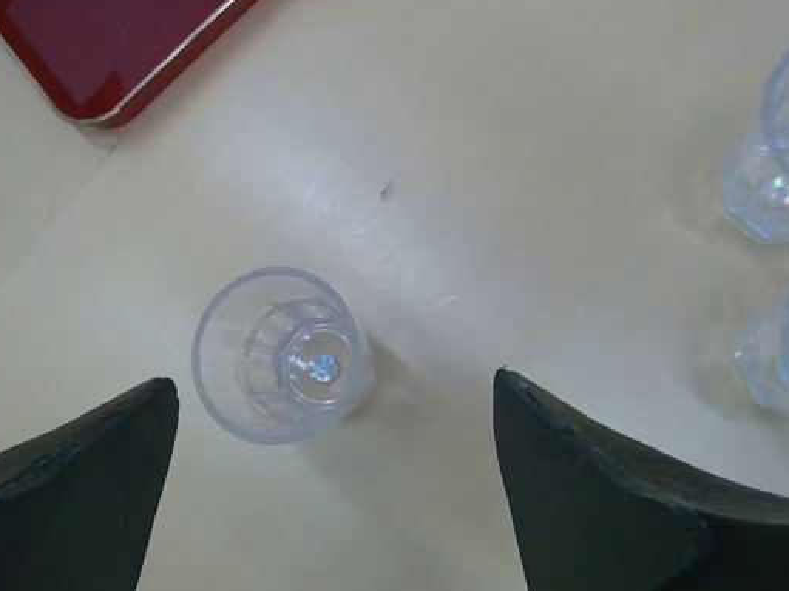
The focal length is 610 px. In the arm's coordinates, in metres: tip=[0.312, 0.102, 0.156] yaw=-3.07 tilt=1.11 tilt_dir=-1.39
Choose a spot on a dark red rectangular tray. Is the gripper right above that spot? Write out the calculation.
Dark red rectangular tray: at (107, 16)
Spot straight below the gripper: (412, 416)
Offset right in the picture ≈ -0.166 m
Offset up in the picture ≈ 0.229 m
Picture right, in the arm's axes = (cos(yaw), sin(yaw)) = (cos(-3.07), sin(-3.07)) = (-0.997, -0.072)
Picture up, in the arm's axes = (-sin(yaw), cos(yaw)) = (0.072, -0.997)
Move = offset right × picture right + offset up × picture up = -0.166 × (-0.997, -0.072) + 0.229 × (0.072, -0.997) = (0.182, -0.216) m
New position = tip + move = (0.312, 0.102) + (0.182, -0.216) = (0.494, -0.114) m
Length of the move = √(0.182² + (-0.216)²) = 0.282 m
Lined up (within 0.02 m)? 0.282 ≥ 0.02, so no
